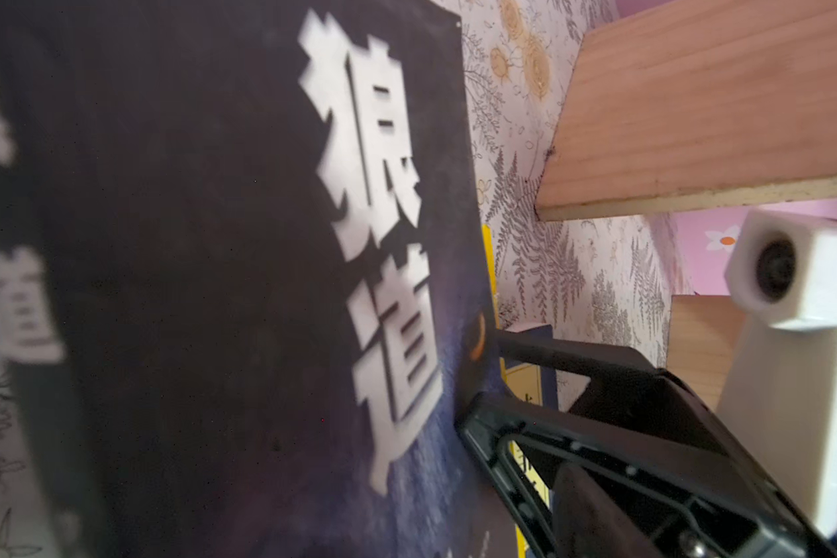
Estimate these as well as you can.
Operator: Which way is the dark book near column 196, row 87, left or right of the gripper jaws?
Robot: left
Operator: in my own camera frame should I move up or down so I'm pointing straight at the dark book near column 196, row 87
Robot: up
